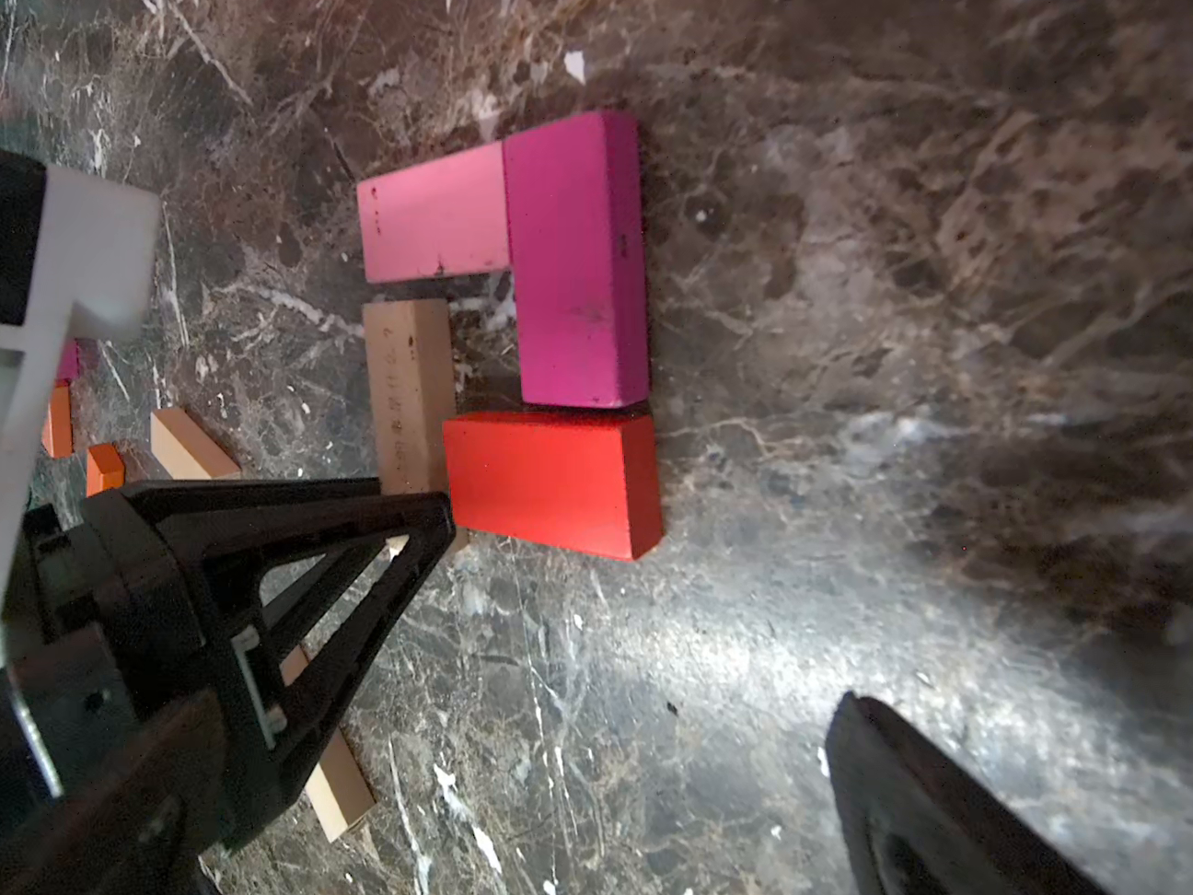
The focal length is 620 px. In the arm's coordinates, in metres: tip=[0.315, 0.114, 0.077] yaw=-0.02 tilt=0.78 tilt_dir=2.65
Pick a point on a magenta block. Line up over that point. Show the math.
Magenta block: pixel (572, 160)
Where the gripper would land: (712, 574)
Error right in the picture: about -0.028 m
Error up in the picture: about 0.087 m
Picture right, in the arm's axes = (cos(yaw), sin(yaw)) = (cos(-0.02), sin(-0.02)) = (1.000, -0.020)
Picture up, in the arm's axes = (-sin(yaw), cos(yaw)) = (0.020, 1.000)
Move = error right * picture right + error up * picture up = -0.028 * (1.000, -0.020) + 0.087 * (0.020, 1.000) = (-0.026, 0.088) m
Target = tip + move = (0.315, 0.114) + (-0.026, 0.088) = (0.289, 0.202) m
Distance to move = sqrt((-0.026)^2 + 0.088^2) = 0.092 m
Lined up before the move (within 0.02 m)? 0.092 >= 0.02, so no
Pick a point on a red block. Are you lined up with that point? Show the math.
Red block: pixel (554, 479)
Where the gripper would land: (712, 574)
Error right in the picture: about -0.033 m
Error up in the picture: about 0.018 m
Picture right, in the arm's axes = (cos(yaw), sin(yaw)) = (cos(-0.02), sin(-0.02)) = (1.000, -0.020)
Picture up, in the arm's axes = (-sin(yaw), cos(yaw)) = (0.020, 1.000)
Move = error right * picture right + error up * picture up = -0.033 * (1.000, -0.020) + 0.018 * (0.020, 1.000) = (-0.033, 0.019) m
Target = tip + move = (0.315, 0.114) + (-0.033, 0.019) = (0.282, 0.133) m
Distance to move = sqrt((-0.033)^2 + 0.019^2) = 0.038 m
Lined up (within 0.02 m)? 0.038 >= 0.02, so no
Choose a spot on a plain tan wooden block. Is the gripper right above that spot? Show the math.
Plain tan wooden block: pixel (186, 452)
Where the gripper would land: (712, 574)
Error right in the picture: about -0.270 m
Error up in the picture: about -0.017 m (measured in the arm's xy plane; from this camera angle, the point appears above the landing spot)
Picture right, in the arm's axes = (cos(yaw), sin(yaw)) = (cos(-0.02), sin(-0.02)) = (1.000, -0.020)
Picture up, in the arm's axes = (-sin(yaw), cos(yaw)) = (0.020, 1.000)
Move = error right * picture right + error up * picture up = -0.270 * (1.000, -0.020) + (-0.017) * (0.020, 1.000) = (-0.270, -0.012) m
Target = tip + move = (0.315, 0.114) + (-0.270, -0.012) = (0.045, 0.102) m
Distance to move = sqrt((-0.270)^2 + (-0.012)^2) = 0.270 m
Lined up (within 0.02 m)? 0.270 >= 0.02, so no
